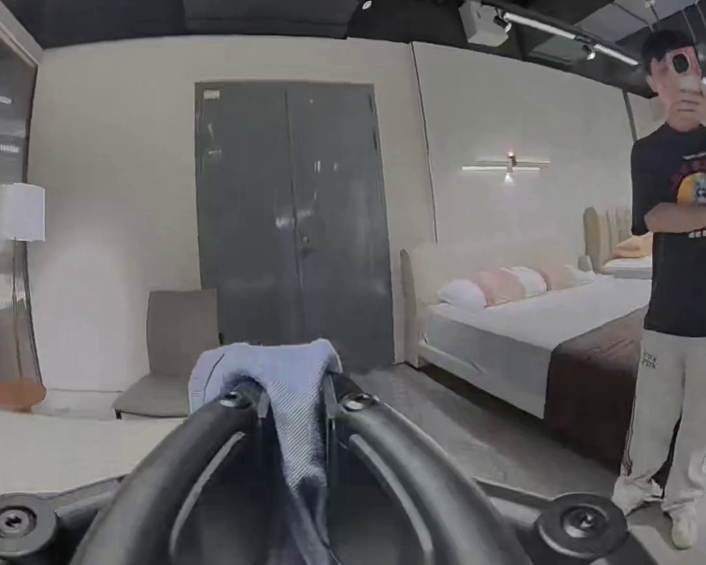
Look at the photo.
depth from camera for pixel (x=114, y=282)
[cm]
226.0 cm.
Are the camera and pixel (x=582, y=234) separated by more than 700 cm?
Nope.
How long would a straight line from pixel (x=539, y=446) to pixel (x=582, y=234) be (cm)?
287.9 cm.
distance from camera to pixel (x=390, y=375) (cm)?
280.7 cm.
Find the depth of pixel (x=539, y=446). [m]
1.604 m.
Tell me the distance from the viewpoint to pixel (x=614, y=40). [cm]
282.0 cm.
